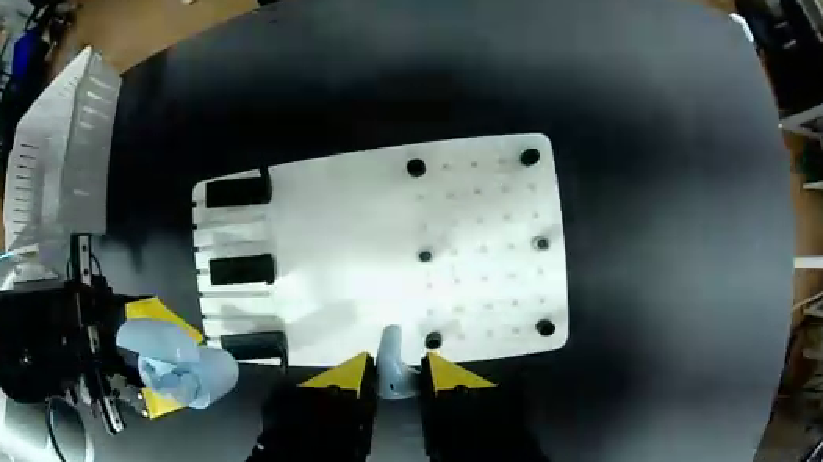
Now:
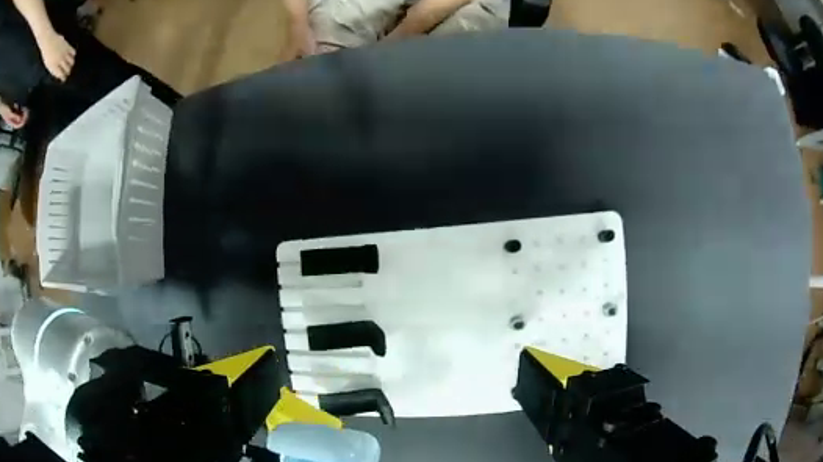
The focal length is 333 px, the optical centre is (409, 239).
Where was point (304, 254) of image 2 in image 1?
[208, 186]
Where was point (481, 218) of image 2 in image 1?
[388, 143]
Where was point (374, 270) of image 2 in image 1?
[268, 196]
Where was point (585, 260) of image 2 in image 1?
[507, 186]
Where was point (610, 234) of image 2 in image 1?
[535, 154]
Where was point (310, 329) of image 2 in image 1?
[211, 263]
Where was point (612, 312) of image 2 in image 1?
[544, 245]
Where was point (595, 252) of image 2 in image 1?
[518, 177]
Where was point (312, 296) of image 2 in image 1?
[221, 234]
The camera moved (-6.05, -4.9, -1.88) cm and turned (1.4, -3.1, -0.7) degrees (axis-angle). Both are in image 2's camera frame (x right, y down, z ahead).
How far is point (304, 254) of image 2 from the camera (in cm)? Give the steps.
Same point in image 1: (208, 186)
Lens distortion: too large to triangulate
Depth by eye: about 25.0 cm
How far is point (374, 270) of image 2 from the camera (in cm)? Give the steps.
Same point in image 1: (268, 196)
Lens distortion: too large to triangulate
Depth by eye: about 23.3 cm
